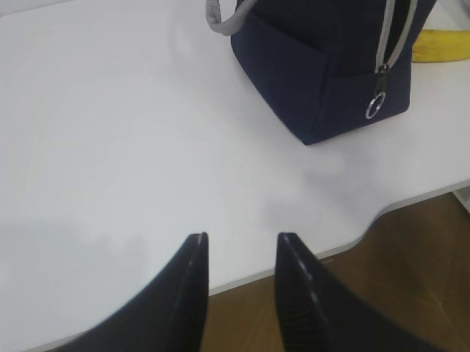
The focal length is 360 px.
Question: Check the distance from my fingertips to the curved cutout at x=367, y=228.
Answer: 27.7 centimetres.

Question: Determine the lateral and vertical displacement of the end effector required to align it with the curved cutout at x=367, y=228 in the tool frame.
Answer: Right 12.9 centimetres, down 11.8 centimetres.

